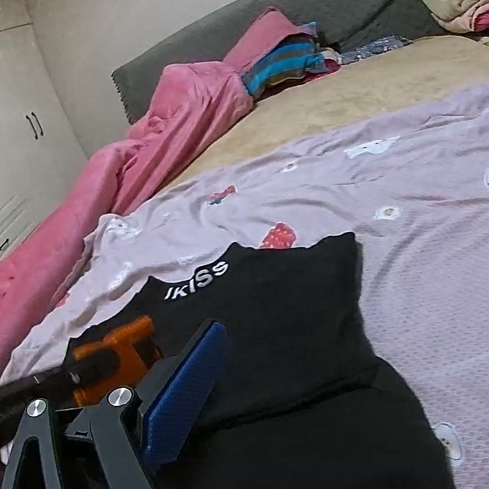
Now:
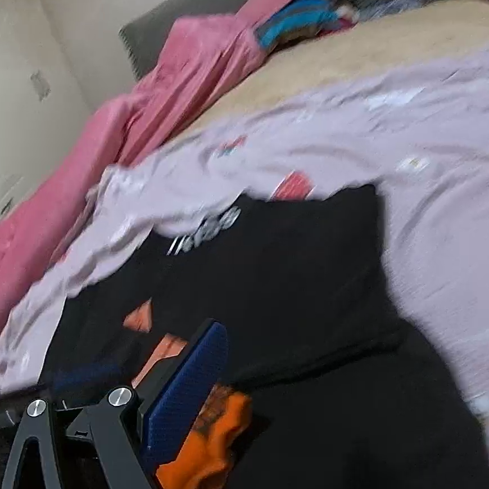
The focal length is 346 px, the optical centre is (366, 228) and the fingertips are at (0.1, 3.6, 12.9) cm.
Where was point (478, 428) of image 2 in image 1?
[443, 451]
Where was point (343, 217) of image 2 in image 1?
[322, 266]
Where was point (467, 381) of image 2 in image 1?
[432, 411]
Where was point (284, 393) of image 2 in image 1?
[269, 426]
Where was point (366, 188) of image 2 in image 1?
[345, 236]
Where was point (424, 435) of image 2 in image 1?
[392, 457]
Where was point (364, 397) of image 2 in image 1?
[342, 427]
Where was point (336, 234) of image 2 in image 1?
[316, 282]
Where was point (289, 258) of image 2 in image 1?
[275, 304]
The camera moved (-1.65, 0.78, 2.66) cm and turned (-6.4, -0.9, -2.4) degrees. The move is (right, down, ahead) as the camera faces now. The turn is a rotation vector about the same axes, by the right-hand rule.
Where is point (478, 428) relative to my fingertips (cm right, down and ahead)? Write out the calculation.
Same point in image 1: (443, 451)
Lens distortion: too large to triangulate
Estimated depth ≈ 13.8 cm
Right of the camera ≈ 5.3 cm
Down from the camera ≈ 9.5 cm
Offset = (right, down, depth) - fingertips = (5.3, 9.5, 13.8) - (0.1, 3.6, 12.9) = (5.2, 5.9, 0.9) cm
Between the fingers? no
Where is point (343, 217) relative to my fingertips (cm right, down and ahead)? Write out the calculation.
Same point in image 1: (322, 266)
Lens distortion: small
With the camera's turn undone = (322, 266) rotated by (6.4, 0.9, 2.4) degrees = (327, 225)
Parallax in x = 327 - 343 = -16 px
Pixels from centre = 327 - 366 = -39 px
Depth = (focal length × move right - pixels from centre × move ahead) / parallax = (346 × (-1.65) - (-39) × 2.66) / (-16) = (-570.9 - (-103.74)) / (-16) = -467.16 / (-16) = 29.2 cm
Right of the camera = (x - centre x) × depth / focal length = (343 - 366) × 29.2 / 346 = -1.9 cm
Down from the camera = (y - centre y) × depth / focal length = (217 - 228) × 29.2 / 346 = -0.9 cm
Offset = (right, down, depth) - fingertips = (-1.9, -0.9, 29.2) - (0.1, 3.6, 12.9) = (-2.0, -4.5, 16.3) cm
Between the fingers? no
